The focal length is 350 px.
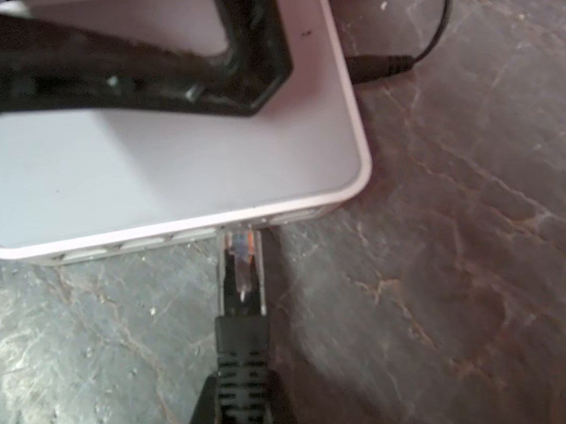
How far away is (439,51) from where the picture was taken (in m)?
0.138

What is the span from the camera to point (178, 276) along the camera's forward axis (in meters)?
0.105

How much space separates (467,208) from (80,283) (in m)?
0.126

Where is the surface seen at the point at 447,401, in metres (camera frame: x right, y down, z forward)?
(0.046, 0.051, 0.111)

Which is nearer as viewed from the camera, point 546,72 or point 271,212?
point 271,212

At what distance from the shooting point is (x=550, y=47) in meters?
0.146

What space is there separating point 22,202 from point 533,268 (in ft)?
0.497

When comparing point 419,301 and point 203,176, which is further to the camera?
point 419,301

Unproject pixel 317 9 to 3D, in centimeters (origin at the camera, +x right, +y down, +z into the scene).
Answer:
(1.0, -5.8, 10.6)

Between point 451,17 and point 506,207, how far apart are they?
7.2cm

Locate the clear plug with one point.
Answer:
(241,263)

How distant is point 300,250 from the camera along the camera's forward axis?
11.3 cm

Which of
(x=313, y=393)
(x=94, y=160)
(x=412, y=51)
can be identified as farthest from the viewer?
(x=412, y=51)

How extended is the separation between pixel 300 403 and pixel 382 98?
9.8cm

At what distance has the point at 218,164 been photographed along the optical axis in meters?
0.091

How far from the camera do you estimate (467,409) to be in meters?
0.112

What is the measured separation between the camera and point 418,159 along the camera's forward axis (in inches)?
4.99

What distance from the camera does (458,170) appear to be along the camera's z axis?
12.8 centimetres
